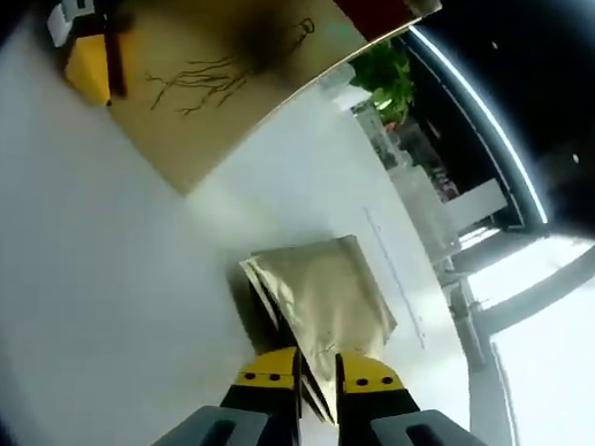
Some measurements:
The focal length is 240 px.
Prompt: Which is nearer in depth, the spot at (321, 167) or the spot at (501, 145)?
A. the spot at (321, 167)
B. the spot at (501, 145)
Response: A

Prompt: How far away does the spot at (382, 347) sit from the point where this was shot?
A. 19.5 cm
B. 51.7 cm
C. 84.4 cm
D. 31.7 cm
Response: A

Prompt: From this vantage point, how far off is the spot at (175, 93)?
A. 9.7 cm
B. 15.6 cm
Response: A

Prompt: Which one is more distant from the lens: the spot at (441, 91) or the spot at (160, 392)?
A. the spot at (160, 392)
B. the spot at (441, 91)
Response: B

Prompt: Depth reading at the spot at (515, 215)?
A. 540.3 cm
B. 370.2 cm
C. 253.6 cm
D. 788.7 cm
Response: B

Prompt: Say how far the spot at (441, 91) is from the spot at (382, 347).
A. 579.3 cm
B. 835.9 cm
Response: A

Prompt: The spot at (175, 93) is how far from the spot at (515, 215)?
A. 590.2 cm
B. 337.7 cm
C. 193.2 cm
D. 1031.4 cm
Response: A

